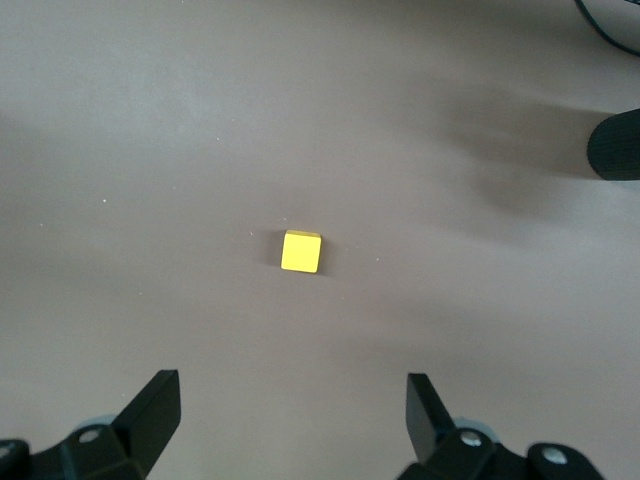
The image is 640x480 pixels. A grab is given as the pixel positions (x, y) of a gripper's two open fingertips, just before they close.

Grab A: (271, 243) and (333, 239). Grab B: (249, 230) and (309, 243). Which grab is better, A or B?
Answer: A

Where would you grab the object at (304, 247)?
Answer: [[277, 246], [326, 251]]

